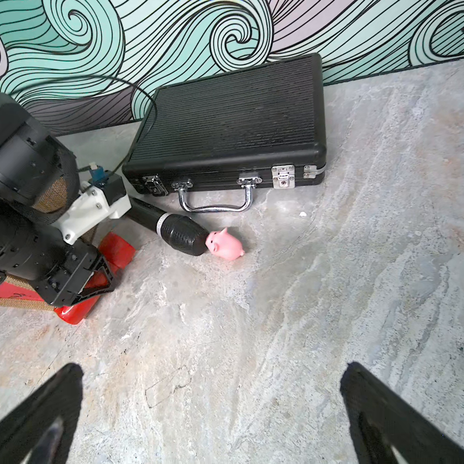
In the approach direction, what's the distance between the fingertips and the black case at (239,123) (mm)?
342 mm.
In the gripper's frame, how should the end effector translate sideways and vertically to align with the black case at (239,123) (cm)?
5 cm to the right, then 5 cm up.
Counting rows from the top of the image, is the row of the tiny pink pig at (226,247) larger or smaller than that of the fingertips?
Smaller.
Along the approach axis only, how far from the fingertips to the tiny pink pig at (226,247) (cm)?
22 cm.
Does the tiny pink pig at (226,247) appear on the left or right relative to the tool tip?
Right.
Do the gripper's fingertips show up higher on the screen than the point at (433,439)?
Yes.
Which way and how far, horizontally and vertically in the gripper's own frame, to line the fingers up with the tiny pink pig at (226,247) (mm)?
23 mm to the right, then 74 mm down.
